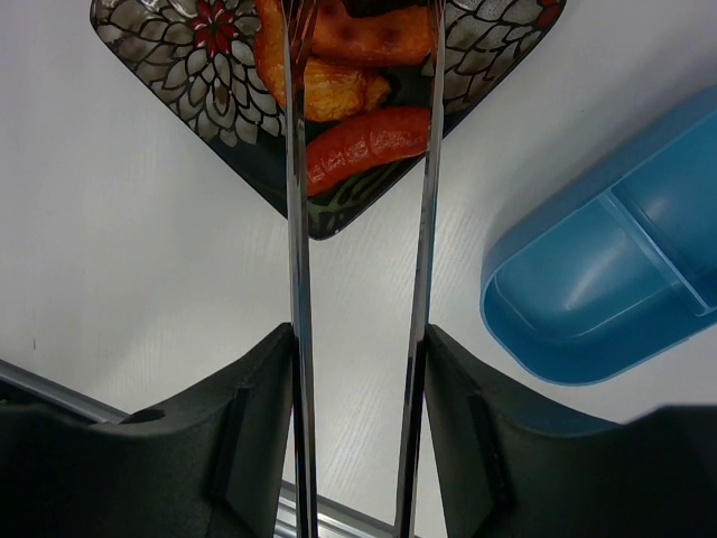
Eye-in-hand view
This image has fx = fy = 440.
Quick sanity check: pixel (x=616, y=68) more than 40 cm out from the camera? No.
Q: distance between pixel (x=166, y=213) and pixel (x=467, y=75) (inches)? Straight line: 9 in.
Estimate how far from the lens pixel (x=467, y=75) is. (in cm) About 23 cm.
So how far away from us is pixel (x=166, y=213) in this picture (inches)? The camera is 13 in from pixel (x=166, y=213).
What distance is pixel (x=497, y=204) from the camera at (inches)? 11 in.
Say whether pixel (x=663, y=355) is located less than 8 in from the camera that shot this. No.
